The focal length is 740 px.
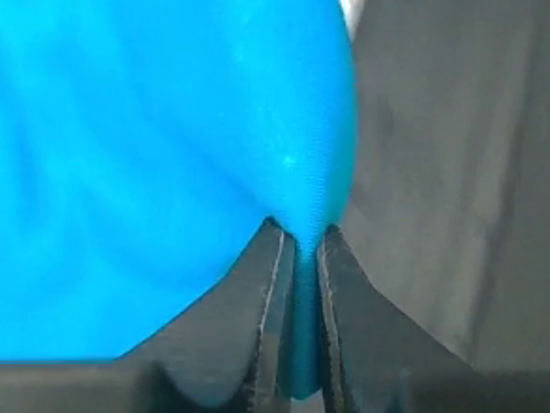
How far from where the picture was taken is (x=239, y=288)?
0.106m

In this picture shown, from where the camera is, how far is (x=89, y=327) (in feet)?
0.668

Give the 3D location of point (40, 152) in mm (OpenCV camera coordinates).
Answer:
(-67, -16, 212)

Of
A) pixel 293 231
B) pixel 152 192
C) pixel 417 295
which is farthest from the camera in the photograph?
pixel 417 295

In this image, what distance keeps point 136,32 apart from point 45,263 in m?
0.070

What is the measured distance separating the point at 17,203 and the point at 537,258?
167 millimetres

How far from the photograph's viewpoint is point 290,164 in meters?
0.144

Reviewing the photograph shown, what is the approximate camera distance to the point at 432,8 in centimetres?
25.8

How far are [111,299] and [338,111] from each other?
9.3cm

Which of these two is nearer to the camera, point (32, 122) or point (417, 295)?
point (32, 122)

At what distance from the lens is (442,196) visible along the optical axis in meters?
0.247

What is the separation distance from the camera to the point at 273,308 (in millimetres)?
105

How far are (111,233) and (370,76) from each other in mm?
103

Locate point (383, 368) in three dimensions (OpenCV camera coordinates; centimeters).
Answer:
(1.1, 1.7, 7.8)

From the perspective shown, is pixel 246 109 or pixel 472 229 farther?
pixel 472 229

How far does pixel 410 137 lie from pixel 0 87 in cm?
13.1

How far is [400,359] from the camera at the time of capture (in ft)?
0.267

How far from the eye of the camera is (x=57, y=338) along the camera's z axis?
204 mm

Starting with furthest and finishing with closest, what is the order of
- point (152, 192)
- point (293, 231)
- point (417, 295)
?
point (417, 295)
point (152, 192)
point (293, 231)

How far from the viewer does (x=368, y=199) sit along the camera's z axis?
0.799 feet

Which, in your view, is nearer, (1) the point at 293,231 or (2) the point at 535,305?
(1) the point at 293,231

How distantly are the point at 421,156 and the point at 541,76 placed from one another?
2.25 inches

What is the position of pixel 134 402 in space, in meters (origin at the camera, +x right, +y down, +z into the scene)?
(-0.007, 0.010, 0.040)
